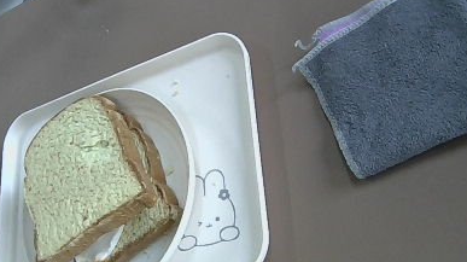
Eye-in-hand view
1. Say the depth of the slice at (87, 179). Round it. Reply in plain English.
Close to 47 cm.
2. I'm wondering whether the slice at (87, 179) is less wide than 6 cm.
no
